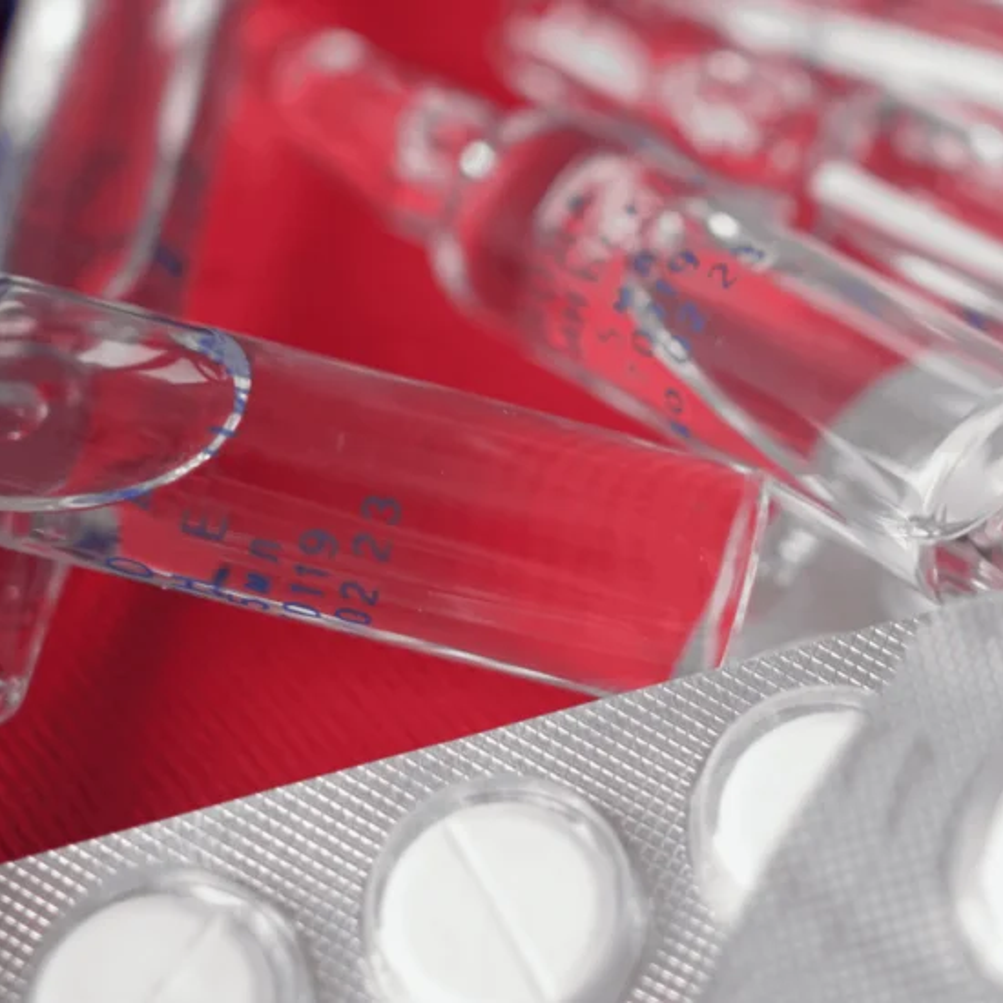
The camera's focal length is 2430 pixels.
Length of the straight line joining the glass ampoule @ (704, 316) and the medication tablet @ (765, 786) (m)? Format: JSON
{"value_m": 0.026}
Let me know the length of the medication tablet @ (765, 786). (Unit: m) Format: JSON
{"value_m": 0.010}
